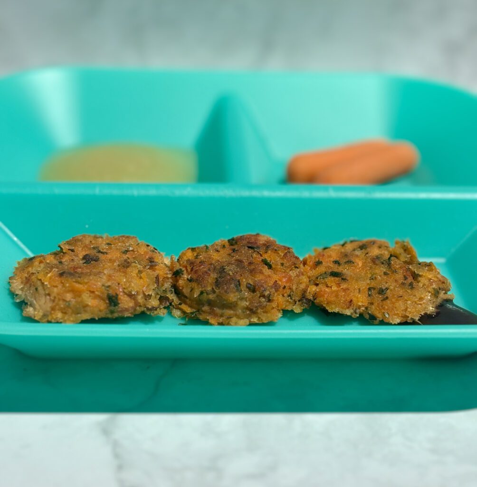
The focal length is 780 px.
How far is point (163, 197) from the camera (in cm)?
28.6
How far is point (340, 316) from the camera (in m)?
0.26
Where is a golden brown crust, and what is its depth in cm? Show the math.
Pixel: (93, 280)
Opposite edges: (11, 286), (170, 274)
Apparent size = √((170 − 11)² + (286 − 274)²) = 159 px
Physical size ≈ 5.1 cm
Depth = focal length × physical size / apparent size = 780 × 5.1 / 159 = 25.0 cm
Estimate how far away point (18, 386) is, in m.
0.24
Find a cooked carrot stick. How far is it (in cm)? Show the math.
Pixel: (371, 166)
Opposite edges: (313, 181), (418, 155)
Apparent size = √((418 − 313)² + (181 − 155)²) = 108 px
Physical size ≈ 4.9 cm
Depth = focal length × physical size / apparent size = 780 × 4.9 / 108 = 35.4 cm
